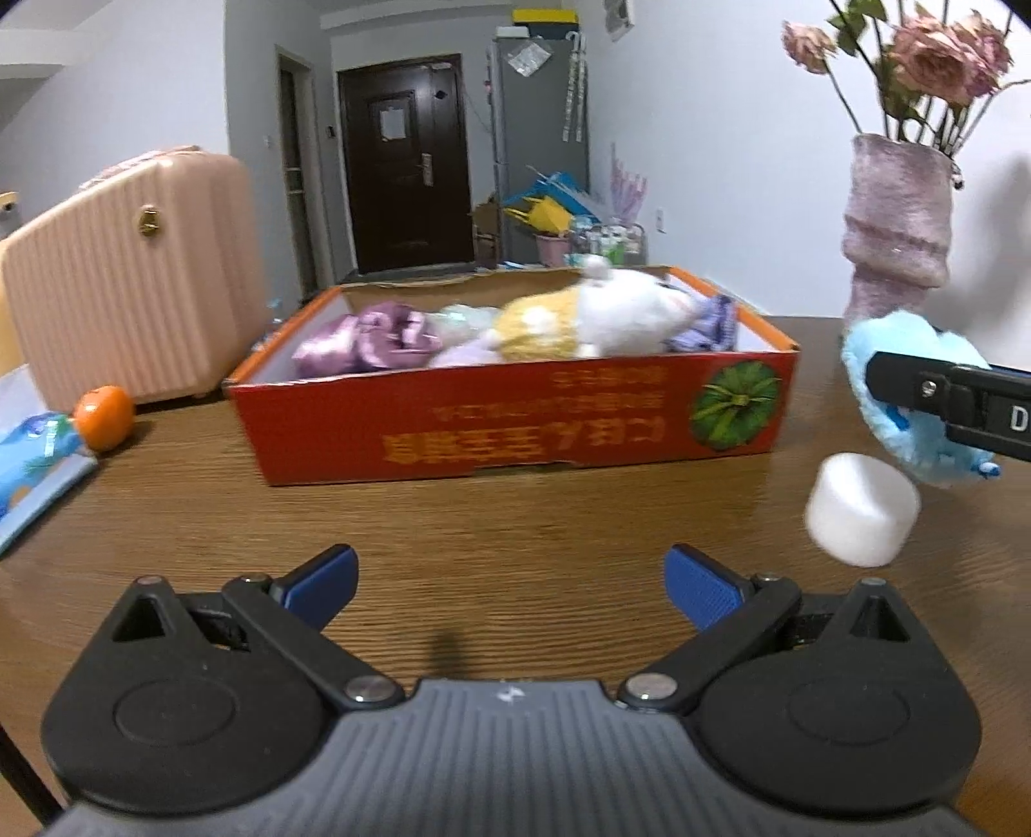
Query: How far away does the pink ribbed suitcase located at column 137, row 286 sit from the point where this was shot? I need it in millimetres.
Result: 316 millimetres
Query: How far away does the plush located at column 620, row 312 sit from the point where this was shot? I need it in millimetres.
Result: 218 millimetres
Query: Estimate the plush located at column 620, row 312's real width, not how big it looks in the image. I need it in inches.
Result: 2.0 inches
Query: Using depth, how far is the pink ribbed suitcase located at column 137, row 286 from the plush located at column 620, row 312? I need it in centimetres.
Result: 40.1 centimetres
